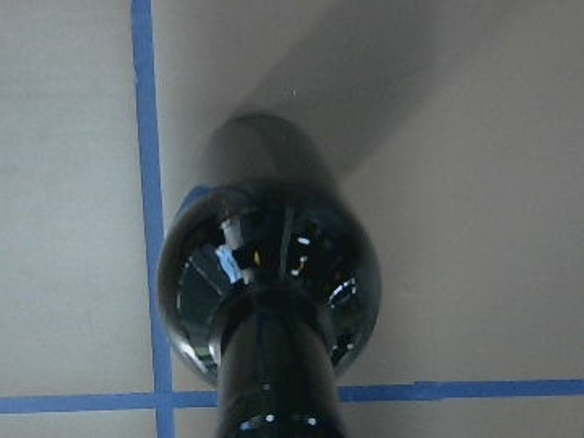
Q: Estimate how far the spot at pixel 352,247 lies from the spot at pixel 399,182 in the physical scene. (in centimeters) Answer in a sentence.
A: The spot at pixel 399,182 and the spot at pixel 352,247 sit about 15.9 centimeters from each other.
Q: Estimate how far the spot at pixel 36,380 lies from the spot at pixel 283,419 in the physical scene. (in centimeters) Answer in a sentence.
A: The spot at pixel 283,419 and the spot at pixel 36,380 sit about 29.4 centimeters from each other.
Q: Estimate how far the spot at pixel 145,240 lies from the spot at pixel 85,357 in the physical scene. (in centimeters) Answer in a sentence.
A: The spot at pixel 85,357 and the spot at pixel 145,240 sit about 7.5 centimeters from each other.
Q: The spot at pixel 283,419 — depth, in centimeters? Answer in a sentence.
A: The spot at pixel 283,419 has a depth from the camera of 15.3 centimeters.
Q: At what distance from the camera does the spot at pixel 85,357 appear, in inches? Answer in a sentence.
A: The spot at pixel 85,357 has a depth from the camera of 16.0 inches.
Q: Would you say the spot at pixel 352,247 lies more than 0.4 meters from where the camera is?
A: No.
